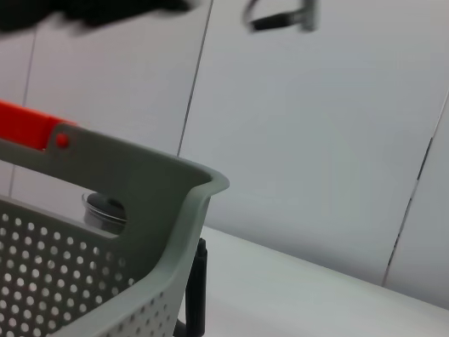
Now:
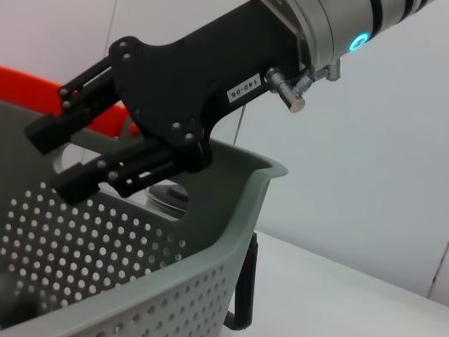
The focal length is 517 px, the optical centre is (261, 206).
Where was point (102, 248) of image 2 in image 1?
[35, 270]
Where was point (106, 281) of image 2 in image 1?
[42, 305]
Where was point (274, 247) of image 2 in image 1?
[225, 246]
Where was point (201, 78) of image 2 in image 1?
moved
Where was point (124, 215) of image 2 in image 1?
[57, 234]
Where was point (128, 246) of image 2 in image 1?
[63, 266]
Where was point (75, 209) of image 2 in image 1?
[2, 230]
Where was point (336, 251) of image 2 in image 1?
[291, 244]
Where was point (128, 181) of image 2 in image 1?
moved
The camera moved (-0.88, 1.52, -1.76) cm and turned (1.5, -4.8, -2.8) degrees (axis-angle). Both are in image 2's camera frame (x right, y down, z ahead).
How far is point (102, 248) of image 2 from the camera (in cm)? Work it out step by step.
Match in image 1: (35, 270)
Lens distortion: small
Without the rotation = (35, 270) rotated by (-1.5, 4.8, 2.8) degrees = (81, 272)
Shift in y = 272 − 248 = 24 px
Pixels from centre = 272 − 206 = 66 px
Depth = (focal length × move down − pixels from centre × move ahead) / shift = (517 × 1.52 − 66 × (-1.76)) / 24 = (785.84 − (-116.16)) / 24 = 902 / 24 = 37.6 cm
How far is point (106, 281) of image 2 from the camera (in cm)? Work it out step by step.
Match in image 1: (42, 305)
Lens distortion: small
Without the rotation = (42, 305) rotated by (-1.5, 4.8, 2.8) degrees = (86, 306)
Shift in y = 306 − 281 = 25 px
Pixels from centre = 306 − 206 = 100 px
Depth = (focal length × move down − pixels from centre × move ahead) / shift = (517 × 1.52 − 100 × (-1.76)) / 25 = (785.84 − (-176)) / 25 = 961.84 / 25 = 38.5 cm
